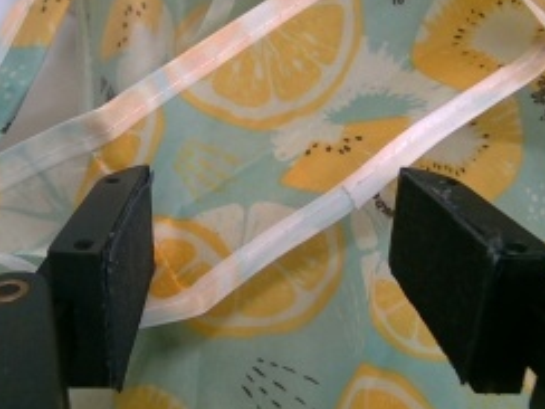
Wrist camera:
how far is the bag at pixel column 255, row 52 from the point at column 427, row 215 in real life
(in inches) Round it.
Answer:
Approximately 3 in.
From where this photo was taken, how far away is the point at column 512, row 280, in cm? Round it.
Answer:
About 7 cm from the camera.
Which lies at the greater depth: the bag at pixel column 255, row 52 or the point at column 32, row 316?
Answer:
Looks like the bag at pixel column 255, row 52.
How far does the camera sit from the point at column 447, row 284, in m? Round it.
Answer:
0.08 m from the camera.
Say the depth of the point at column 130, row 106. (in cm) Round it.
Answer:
About 12 cm from the camera.
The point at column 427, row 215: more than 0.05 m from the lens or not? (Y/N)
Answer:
Y.
